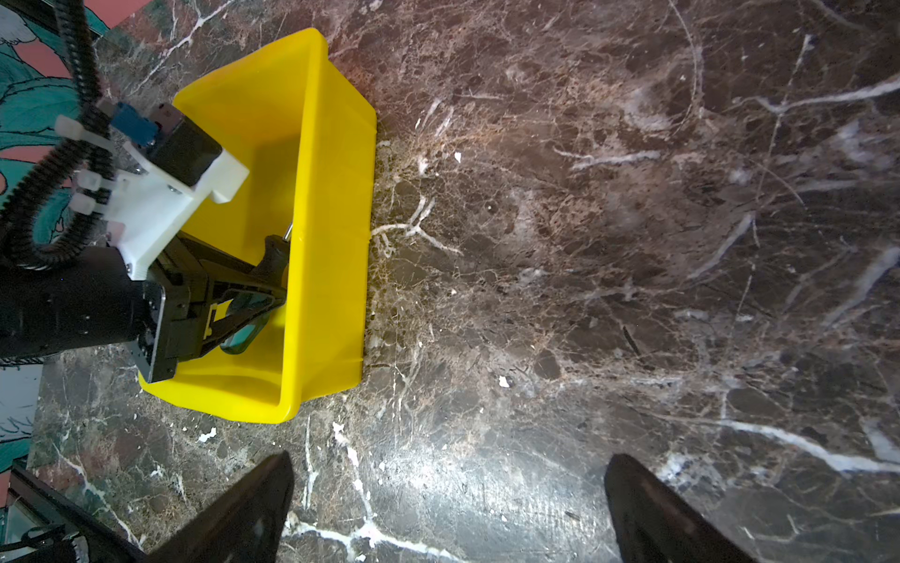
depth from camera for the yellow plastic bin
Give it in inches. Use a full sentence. The image puts the yellow plastic bin at a depth of 7.5 inches.
